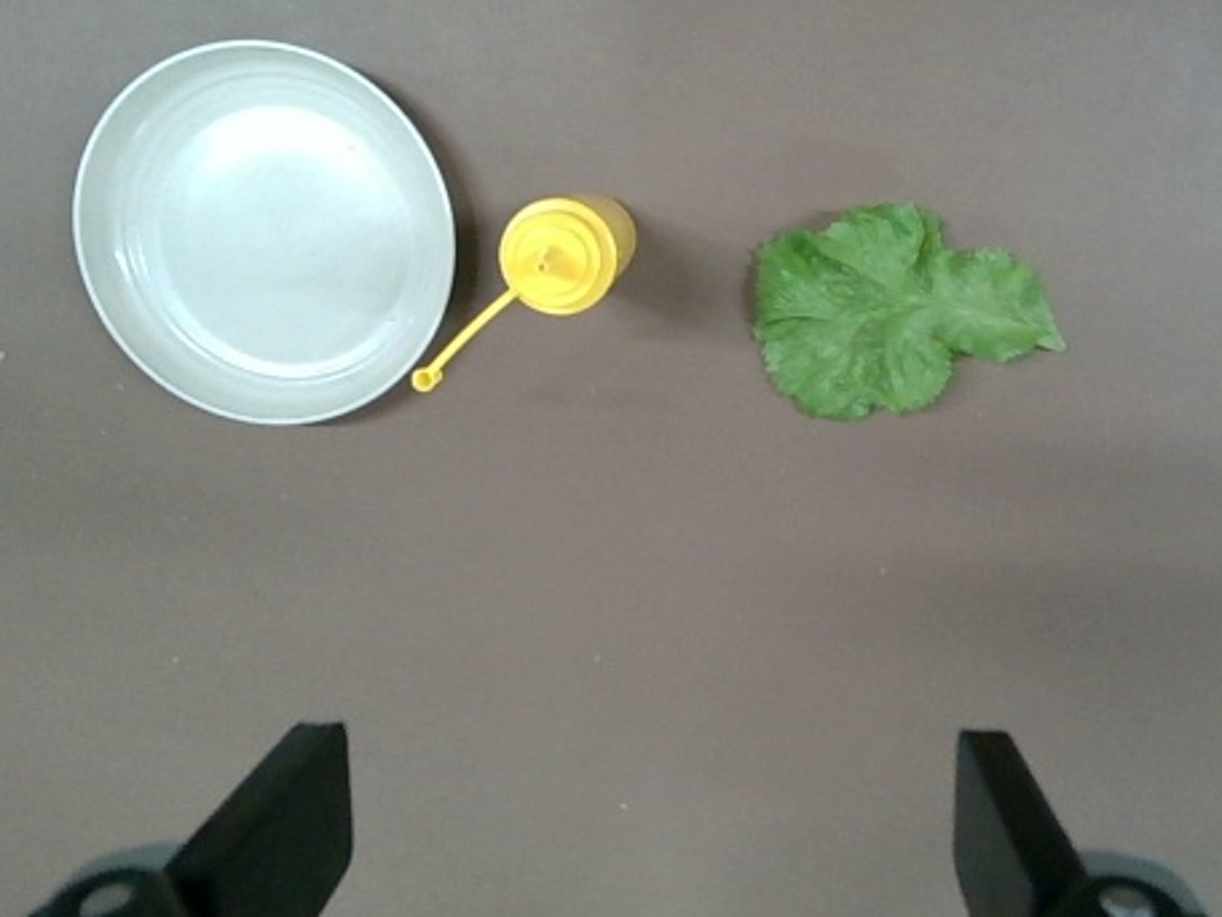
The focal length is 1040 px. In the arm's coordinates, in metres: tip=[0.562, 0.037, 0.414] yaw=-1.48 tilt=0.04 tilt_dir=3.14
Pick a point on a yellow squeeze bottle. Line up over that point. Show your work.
Yellow squeeze bottle: pixel (569, 248)
Where the gripper would land: (706, 369)
Offset right in the image ≈ -0.051 m
Offset up in the image ≈ 0.072 m
Image right, in the arm's axes = (cos(yaw), sin(yaw)) = (cos(-1.48), sin(-1.48)) = (0.091, -0.996)
Image up, in the arm's axes = (-sin(yaw), cos(yaw)) = (0.996, 0.091)
Move = offset right * image right + offset up * image up = -0.051 * (0.091, -0.996) + 0.072 * (0.996, 0.091) = (0.067, 0.057) m
New position = tip + move = (0.562, 0.037) + (0.067, 0.057) = (0.629, 0.094) m
Distance to move = sqrt(0.067^2 + 0.057^2) = 0.088 m
Already lined up (within 0.02 m)? 0.088 >= 0.02, so no
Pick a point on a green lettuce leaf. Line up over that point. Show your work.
Green lettuce leaf: pixel (893, 304)
Where the gripper would land: (706, 369)
Offset right in the image ≈ 0.101 m
Offset up in the image ≈ 0.036 m
Image right, in the arm's axes = (cos(yaw), sin(yaw)) = (cos(-1.48), sin(-1.48)) = (0.091, -0.996)
Image up, in the arm's axes = (-sin(yaw), cos(yaw)) = (0.996, 0.091)
Move = offset right * image right + offset up * image up = 0.101 * (0.091, -0.996) + 0.036 * (0.996, 0.091) = (0.045, -0.097) m
New position = tip + move = (0.562, 0.037) + (0.045, -0.097) = (0.607, -0.060) m
Distance to move = sqrt(0.045^2 + (-0.097)^2) = 0.107 m
Already lined up (within 0.02 m)? 0.107 >= 0.02, so no
